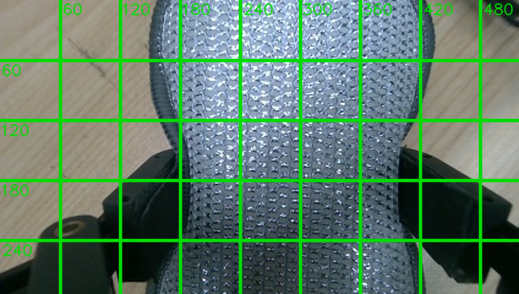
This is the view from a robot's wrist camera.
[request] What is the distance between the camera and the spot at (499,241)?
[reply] approx. 6.1 cm
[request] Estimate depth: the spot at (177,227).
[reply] approx. 8.0 cm
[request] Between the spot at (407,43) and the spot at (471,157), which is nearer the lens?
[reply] the spot at (407,43)
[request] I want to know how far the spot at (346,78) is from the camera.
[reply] approx. 7.8 cm
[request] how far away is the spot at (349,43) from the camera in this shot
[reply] approx. 7.8 cm
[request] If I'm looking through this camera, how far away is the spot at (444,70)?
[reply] approx. 10.7 cm
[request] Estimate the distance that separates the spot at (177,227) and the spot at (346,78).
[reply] approx. 6.7 cm
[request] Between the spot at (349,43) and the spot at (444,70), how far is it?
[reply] approx. 5.7 cm
